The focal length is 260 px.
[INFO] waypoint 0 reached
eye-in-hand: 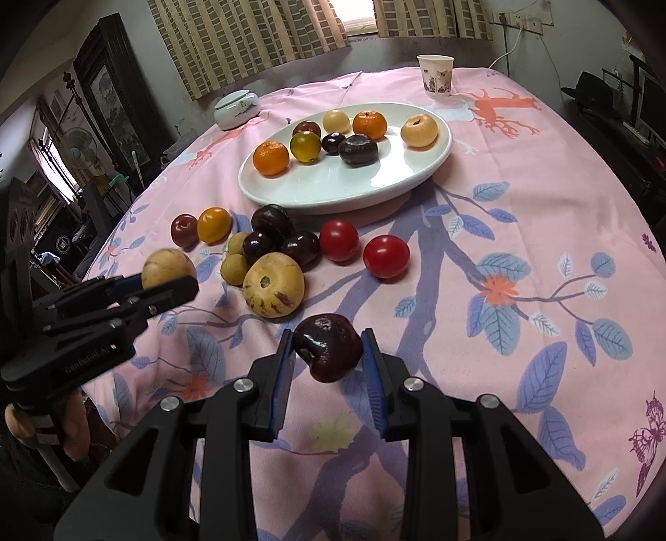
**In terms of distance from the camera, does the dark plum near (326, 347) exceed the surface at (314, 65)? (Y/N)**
N

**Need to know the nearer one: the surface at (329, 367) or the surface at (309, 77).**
surface at (329, 367)

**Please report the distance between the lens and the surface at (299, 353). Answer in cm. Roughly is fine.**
11

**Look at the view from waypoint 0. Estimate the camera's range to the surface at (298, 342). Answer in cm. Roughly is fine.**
11

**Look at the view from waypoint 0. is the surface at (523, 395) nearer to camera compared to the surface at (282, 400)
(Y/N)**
N

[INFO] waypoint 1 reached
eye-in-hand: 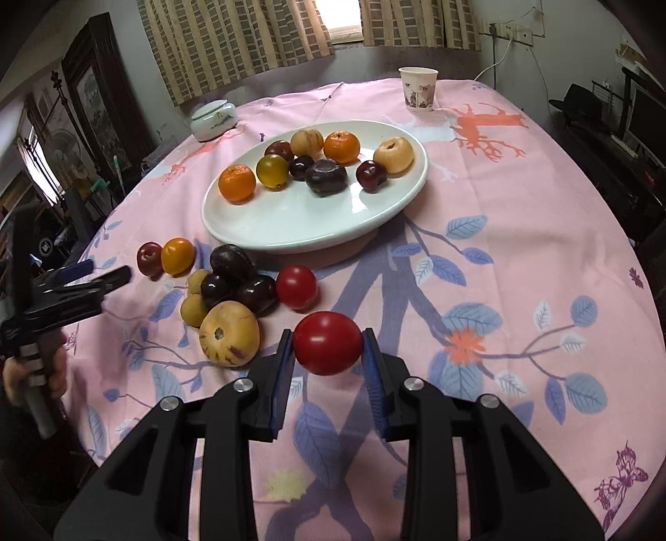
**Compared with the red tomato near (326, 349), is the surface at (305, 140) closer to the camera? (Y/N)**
N

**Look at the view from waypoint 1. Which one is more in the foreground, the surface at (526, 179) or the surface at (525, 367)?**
surface at (525, 367)

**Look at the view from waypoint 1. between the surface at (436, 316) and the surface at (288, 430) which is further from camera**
surface at (436, 316)

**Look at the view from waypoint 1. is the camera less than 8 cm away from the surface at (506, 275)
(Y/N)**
N

